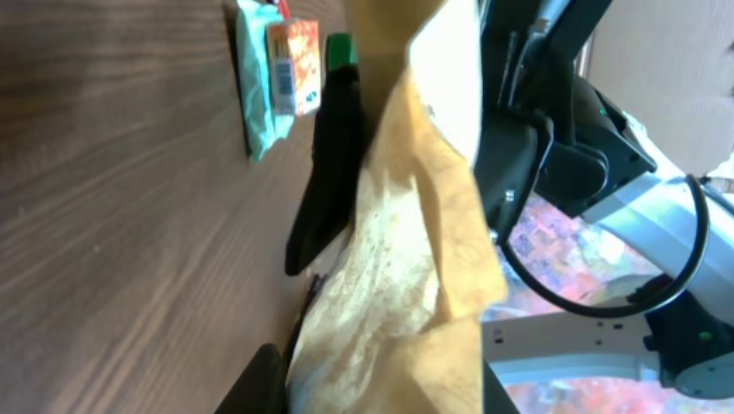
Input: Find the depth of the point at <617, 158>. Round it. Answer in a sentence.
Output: The z-distance from the camera to the point at <617, 158> is 26 cm.
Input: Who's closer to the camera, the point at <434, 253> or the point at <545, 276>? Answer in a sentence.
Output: Comparing the point at <434, 253> with the point at <545, 276>, the nearer to the camera is the point at <434, 253>.
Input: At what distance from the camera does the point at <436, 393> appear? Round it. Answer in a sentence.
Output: The distance between the lens and the point at <436, 393> is 6 cm.
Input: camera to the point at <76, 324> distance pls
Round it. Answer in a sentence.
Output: By my estimate, the point at <76, 324> is 20 cm from the camera.
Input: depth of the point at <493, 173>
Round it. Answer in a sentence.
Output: From the lens, the point at <493, 173> is about 17 cm away.
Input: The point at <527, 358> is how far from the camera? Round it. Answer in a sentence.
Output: The point at <527, 358> has a depth from the camera of 42 cm.
